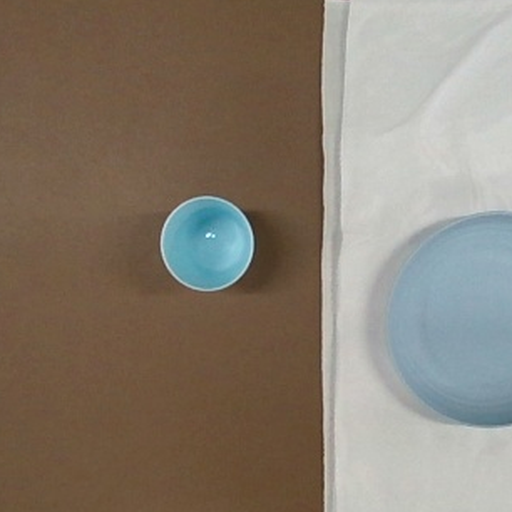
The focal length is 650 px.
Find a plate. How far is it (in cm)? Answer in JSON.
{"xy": [496, 303], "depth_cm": 60.1}
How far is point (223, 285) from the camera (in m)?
0.557
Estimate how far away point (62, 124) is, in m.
0.593
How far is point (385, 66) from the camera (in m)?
0.579
